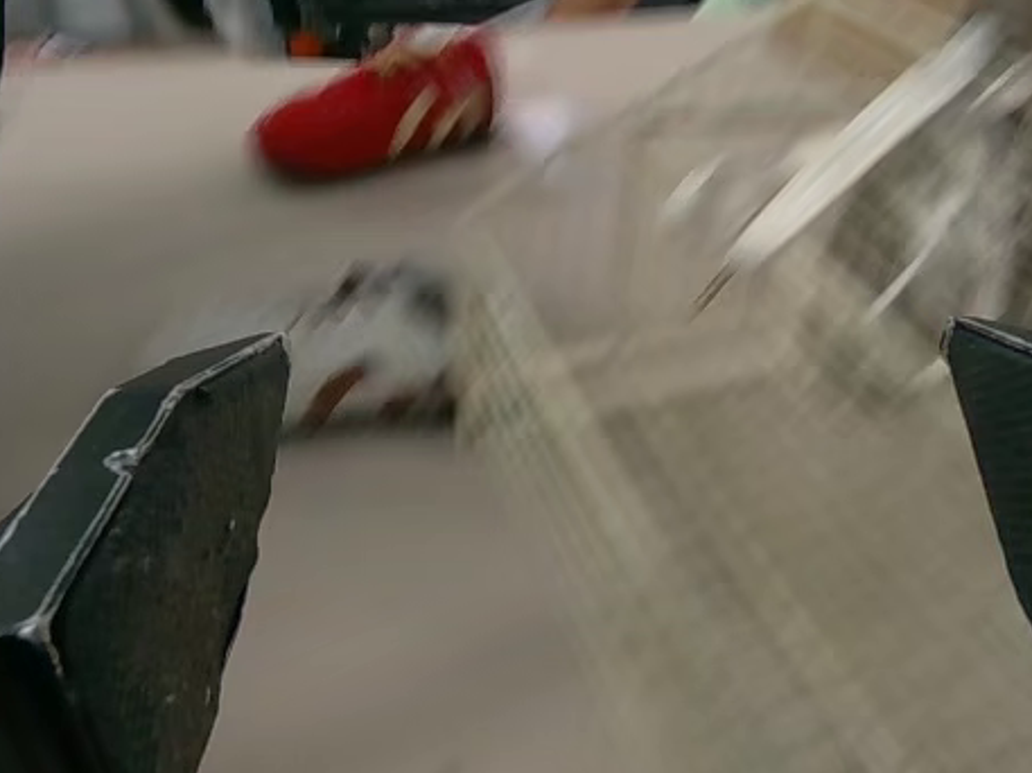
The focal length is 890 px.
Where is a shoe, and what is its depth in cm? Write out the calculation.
Position in the image: (405, 105)
Edges: (255, 145), (496, 83)
Apparent size = √((496 − 255)² + (145 − 83)²) = 249 px
Real size ≈ 14.4 cm
Distance from the camera = focal length × real size ÷ apparent size = 890 × 14.4 ÷ 249 = 51.5 cm
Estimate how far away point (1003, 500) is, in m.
0.091
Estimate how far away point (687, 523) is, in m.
0.327
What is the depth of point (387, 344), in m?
0.346
